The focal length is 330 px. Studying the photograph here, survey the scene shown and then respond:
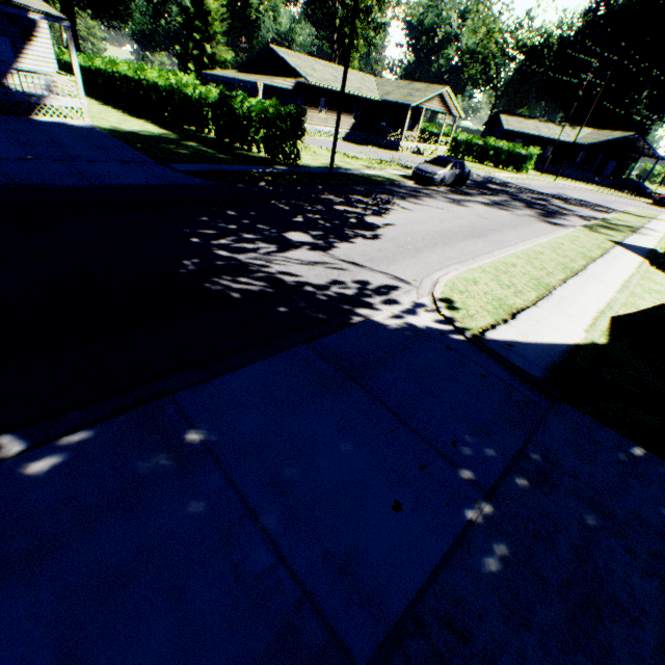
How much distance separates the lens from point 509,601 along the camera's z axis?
2873 mm

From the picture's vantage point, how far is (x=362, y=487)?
11.4 ft

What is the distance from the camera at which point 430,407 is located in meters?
4.58

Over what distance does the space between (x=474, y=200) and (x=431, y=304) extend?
1556 centimetres

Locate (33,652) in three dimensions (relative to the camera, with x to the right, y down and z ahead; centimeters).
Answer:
(-191, 205, 213)

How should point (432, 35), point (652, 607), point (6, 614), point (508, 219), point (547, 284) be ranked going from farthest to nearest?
point (432, 35), point (508, 219), point (547, 284), point (652, 607), point (6, 614)

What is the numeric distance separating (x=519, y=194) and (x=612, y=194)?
23.2 m

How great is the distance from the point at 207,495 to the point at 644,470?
5.44m

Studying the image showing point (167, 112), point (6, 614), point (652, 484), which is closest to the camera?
point (6, 614)

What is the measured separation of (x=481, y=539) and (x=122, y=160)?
54.3 ft

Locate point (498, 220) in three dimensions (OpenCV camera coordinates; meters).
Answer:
(7.91, -5.33, 15.88)

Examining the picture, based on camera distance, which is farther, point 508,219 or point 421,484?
point 508,219

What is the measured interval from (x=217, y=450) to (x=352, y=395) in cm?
183

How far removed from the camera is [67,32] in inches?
662

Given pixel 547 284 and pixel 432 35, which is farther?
pixel 432 35

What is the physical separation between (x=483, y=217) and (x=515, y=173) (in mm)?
33111

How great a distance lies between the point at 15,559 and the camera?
249 centimetres

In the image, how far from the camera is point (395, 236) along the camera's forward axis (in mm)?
11023

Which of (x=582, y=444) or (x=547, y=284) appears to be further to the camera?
(x=547, y=284)

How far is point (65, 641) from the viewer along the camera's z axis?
219cm

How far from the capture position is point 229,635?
7.78ft

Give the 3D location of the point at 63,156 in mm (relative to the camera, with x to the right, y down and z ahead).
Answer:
(-9915, -6501, 12273)

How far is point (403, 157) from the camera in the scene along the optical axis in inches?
1323
